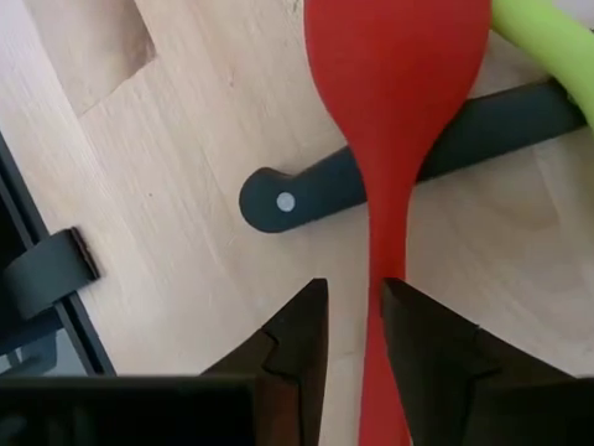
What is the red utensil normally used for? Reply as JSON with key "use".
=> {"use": "stirring or scooping food"}
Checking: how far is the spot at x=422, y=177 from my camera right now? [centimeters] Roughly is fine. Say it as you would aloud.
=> Nine centimetres.
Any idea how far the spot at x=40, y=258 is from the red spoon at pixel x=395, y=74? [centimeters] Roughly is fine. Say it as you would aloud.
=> Seventeen centimetres.
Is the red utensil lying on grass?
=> No, on a wooden surface.
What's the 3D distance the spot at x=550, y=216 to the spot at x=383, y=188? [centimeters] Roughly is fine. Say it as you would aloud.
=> Five centimetres.
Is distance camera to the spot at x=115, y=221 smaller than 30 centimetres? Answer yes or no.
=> Yes.
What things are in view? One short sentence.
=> A red spoon or spatula, a black handle, a green object, a dark object at the left edge and black gripper fingers are seen over a wooden surface.
